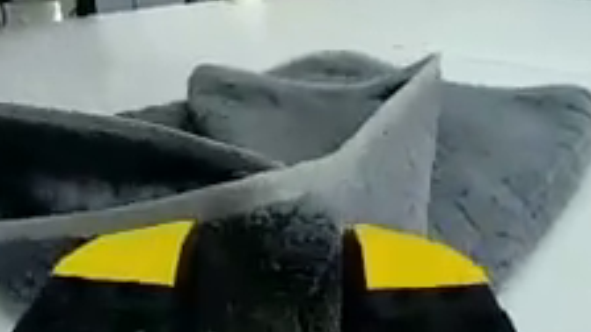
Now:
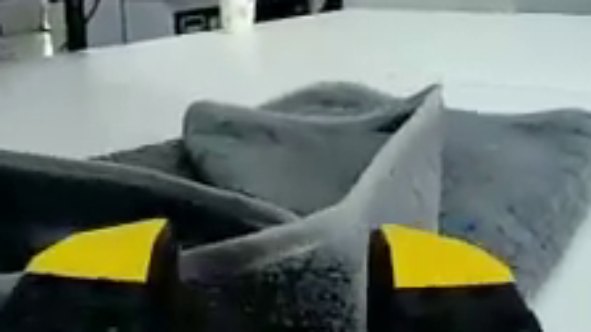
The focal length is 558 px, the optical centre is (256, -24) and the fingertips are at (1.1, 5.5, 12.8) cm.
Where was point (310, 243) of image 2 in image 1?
[299, 190]
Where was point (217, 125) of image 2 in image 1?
[221, 86]
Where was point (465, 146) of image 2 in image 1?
[462, 117]
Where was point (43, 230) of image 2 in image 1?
[50, 180]
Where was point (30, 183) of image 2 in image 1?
[38, 135]
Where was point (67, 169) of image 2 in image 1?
[75, 122]
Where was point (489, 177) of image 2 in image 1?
[485, 150]
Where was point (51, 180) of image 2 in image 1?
[59, 133]
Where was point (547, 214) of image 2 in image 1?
[541, 186]
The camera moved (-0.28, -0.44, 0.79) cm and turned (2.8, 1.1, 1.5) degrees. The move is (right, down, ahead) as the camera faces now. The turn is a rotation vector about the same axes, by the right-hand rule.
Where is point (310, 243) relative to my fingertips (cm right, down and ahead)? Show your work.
Match in image 1: (299, 190)
Lens distortion: too large to triangulate
Depth ~ 12.2 cm
Right of the camera ~ 1.3 cm
Down from the camera ~ 6.4 cm
From the fingertips = (right, down, depth) - fingertips = (1.3, 6.4, 12.2) - (1.1, 5.5, 12.8) = (0.2, 0.9, -0.6) cm
Between the fingers? yes
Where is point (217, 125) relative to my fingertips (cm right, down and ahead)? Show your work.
Match in image 1: (221, 86)
Lens distortion: small
With the camera's turn undone = (221, 86) rotated by (-2.8, -1.1, -1.5) degrees = (213, 116)
Shift in y = 116 - 125 = -9 px, too small to triangulate
Depth ~ 32.5 cm
Right of the camera ~ -2.3 cm
Down from the camera ~ 8.9 cm
From the fingertips = (right, down, depth) - fingertips = (-2.3, 8.9, 32.5) - (1.1, 5.5, 12.8) = (-3.4, 3.4, 19.7) cm
Between the fingers? no
